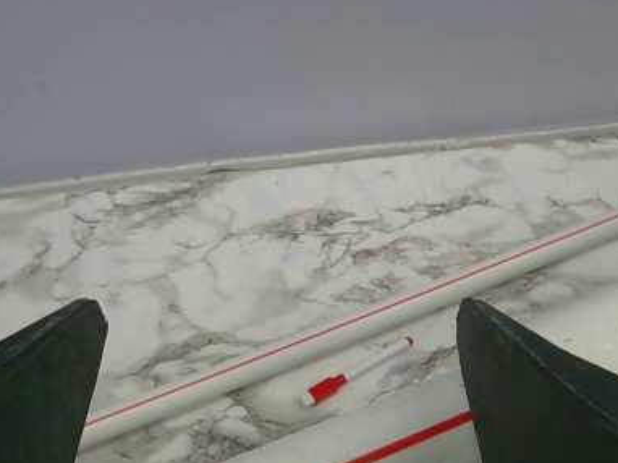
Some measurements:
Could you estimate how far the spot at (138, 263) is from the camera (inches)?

Estimated at 24.4 in.

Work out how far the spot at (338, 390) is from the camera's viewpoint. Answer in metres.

Around 0.543 m.

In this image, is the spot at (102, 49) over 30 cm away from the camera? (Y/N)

Y

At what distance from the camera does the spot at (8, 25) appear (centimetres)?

53.8 cm.

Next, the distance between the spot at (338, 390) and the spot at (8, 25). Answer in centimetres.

Around 42.1 cm.

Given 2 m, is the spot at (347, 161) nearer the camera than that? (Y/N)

Y

